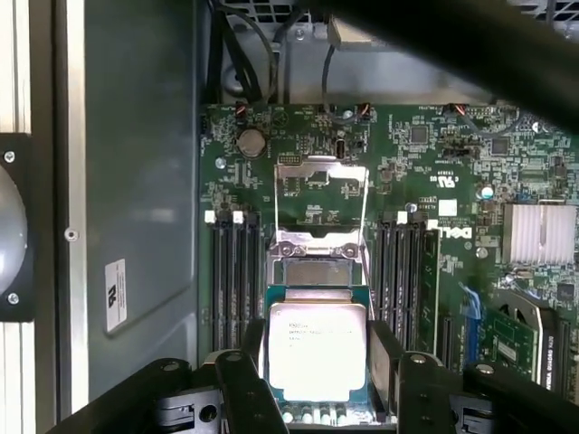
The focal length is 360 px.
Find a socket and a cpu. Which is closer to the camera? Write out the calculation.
Socket: at (317, 272), depth ≈ 26.6 cm
Cpu: at (317, 347), depth ≈ 15.0 cm
Comparison: 15.0 < 26.6
Closer: cpu
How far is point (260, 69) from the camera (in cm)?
28.0
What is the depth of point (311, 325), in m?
0.150
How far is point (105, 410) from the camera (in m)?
0.084
